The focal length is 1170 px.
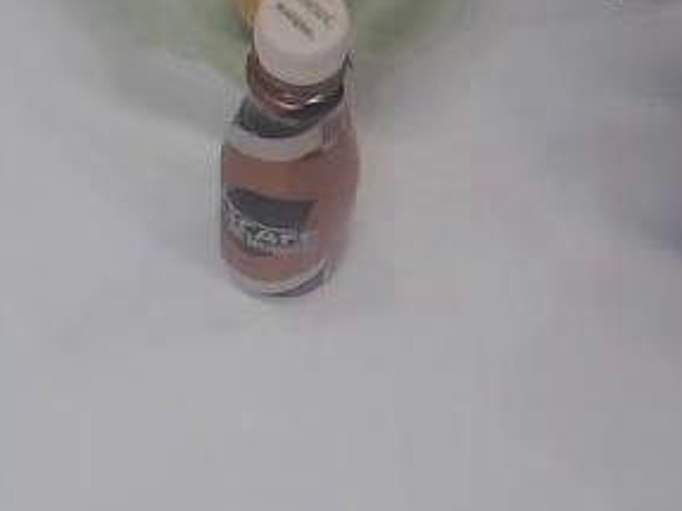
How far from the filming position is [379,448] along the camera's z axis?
19.70 inches

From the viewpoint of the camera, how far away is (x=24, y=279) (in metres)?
0.521

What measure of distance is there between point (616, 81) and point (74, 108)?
268mm

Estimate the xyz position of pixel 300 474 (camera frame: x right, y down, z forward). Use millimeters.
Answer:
(-17, 93, 492)

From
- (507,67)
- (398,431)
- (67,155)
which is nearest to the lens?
(398,431)

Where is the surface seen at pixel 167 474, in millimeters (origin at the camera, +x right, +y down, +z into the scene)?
(-73, 92, 487)

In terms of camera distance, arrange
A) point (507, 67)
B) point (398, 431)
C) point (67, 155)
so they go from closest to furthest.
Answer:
point (398, 431) < point (67, 155) < point (507, 67)

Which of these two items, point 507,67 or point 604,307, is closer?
point 604,307

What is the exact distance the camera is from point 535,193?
565mm

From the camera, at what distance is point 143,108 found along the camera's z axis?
0.566 metres

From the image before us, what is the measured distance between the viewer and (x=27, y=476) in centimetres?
48.1

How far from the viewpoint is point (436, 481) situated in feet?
1.626

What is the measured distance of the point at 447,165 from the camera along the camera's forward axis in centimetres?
56.8

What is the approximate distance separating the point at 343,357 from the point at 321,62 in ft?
0.540

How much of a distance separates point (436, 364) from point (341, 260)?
65mm

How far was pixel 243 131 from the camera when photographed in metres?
0.440

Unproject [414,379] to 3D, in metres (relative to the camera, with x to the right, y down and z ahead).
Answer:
(0.033, 0.055, 0.516)

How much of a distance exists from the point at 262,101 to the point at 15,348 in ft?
0.567

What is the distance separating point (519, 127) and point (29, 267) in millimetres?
244

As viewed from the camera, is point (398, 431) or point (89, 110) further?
point (89, 110)

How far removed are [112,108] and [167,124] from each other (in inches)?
1.09

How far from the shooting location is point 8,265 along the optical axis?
1.718 feet
